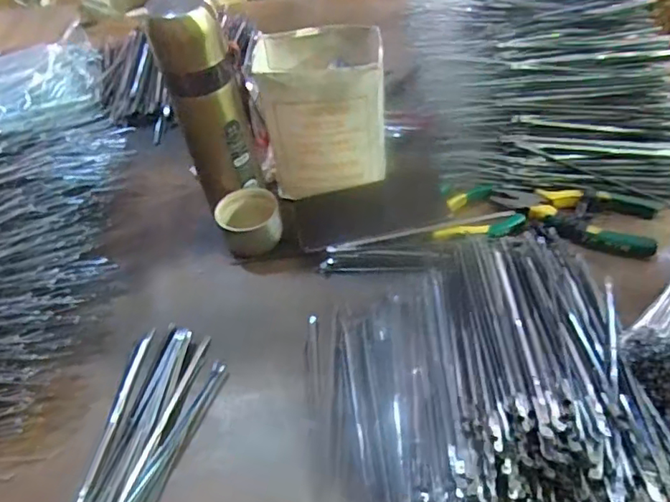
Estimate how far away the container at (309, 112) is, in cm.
57.8
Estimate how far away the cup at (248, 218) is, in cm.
58.3
